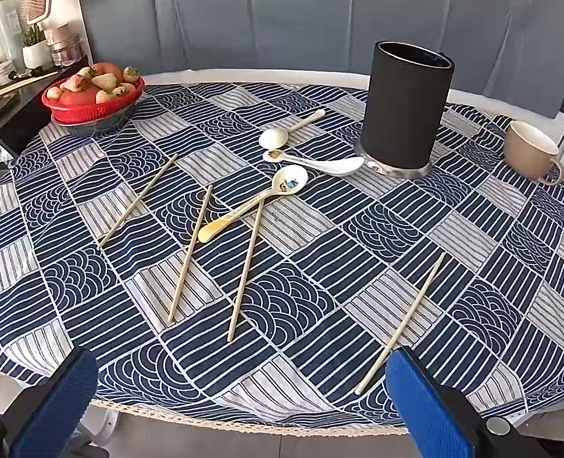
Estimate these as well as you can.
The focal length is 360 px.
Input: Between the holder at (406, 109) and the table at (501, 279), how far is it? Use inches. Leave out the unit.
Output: 9.0
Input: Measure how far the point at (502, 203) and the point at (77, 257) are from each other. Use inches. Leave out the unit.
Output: 22.0
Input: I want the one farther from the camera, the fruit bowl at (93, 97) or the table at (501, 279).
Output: fruit bowl
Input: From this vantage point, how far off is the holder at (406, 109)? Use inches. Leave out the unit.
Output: 16.1
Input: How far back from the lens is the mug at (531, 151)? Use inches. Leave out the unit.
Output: 18.1
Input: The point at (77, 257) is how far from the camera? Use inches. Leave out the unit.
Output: 13.5
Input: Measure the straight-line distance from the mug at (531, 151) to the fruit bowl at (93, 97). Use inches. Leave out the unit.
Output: 27.3
